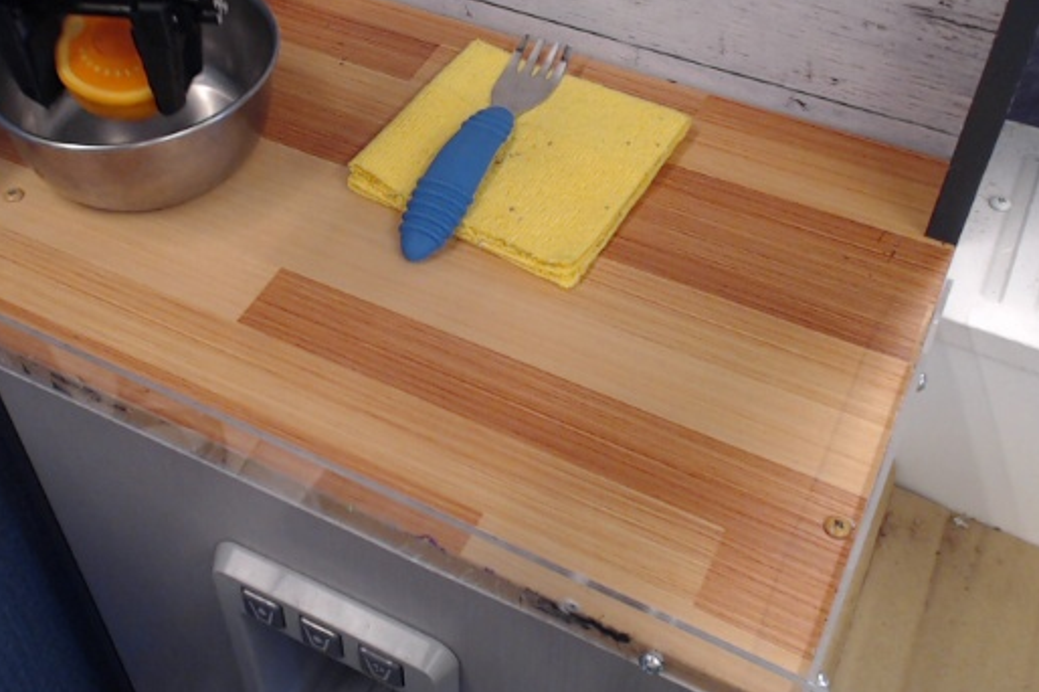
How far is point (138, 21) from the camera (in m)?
0.425
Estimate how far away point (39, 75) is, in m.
0.459
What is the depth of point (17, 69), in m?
0.453
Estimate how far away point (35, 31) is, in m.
0.454
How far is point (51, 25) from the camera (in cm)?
46.5
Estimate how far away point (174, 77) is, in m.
0.442
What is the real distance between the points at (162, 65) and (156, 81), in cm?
0.9
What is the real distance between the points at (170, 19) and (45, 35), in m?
0.067
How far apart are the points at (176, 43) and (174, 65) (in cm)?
1.0
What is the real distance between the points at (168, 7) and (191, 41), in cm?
3.9
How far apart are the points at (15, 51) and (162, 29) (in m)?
0.062
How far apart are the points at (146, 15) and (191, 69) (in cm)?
4.7
